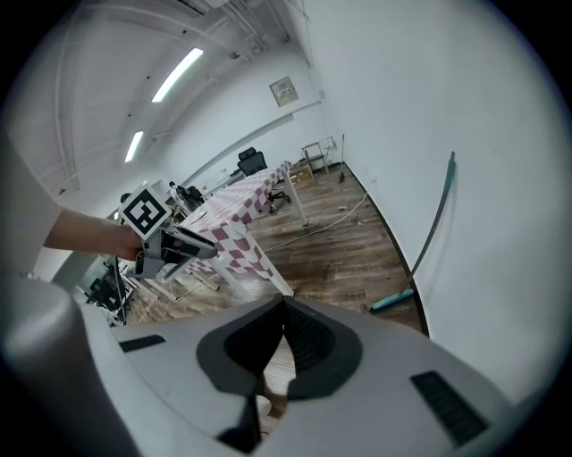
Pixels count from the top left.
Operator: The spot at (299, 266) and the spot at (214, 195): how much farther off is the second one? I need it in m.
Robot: 0.3
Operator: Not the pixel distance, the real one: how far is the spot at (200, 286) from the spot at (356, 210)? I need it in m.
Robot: 2.1
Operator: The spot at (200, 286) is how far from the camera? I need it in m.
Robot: 1.5
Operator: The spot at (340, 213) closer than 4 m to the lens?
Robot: Yep
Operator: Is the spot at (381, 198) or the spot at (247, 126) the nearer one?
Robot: spot at (381, 198)
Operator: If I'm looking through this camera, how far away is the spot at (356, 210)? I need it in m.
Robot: 1.4
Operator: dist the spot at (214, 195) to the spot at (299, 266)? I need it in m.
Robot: 1.2
